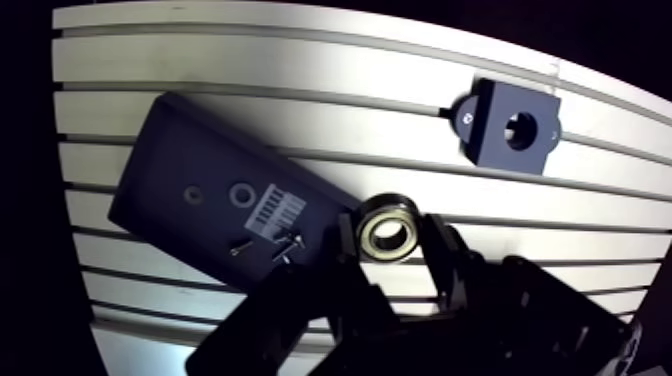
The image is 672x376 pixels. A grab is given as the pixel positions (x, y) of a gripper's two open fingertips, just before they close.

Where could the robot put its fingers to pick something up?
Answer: [[491, 170], [508, 75]]

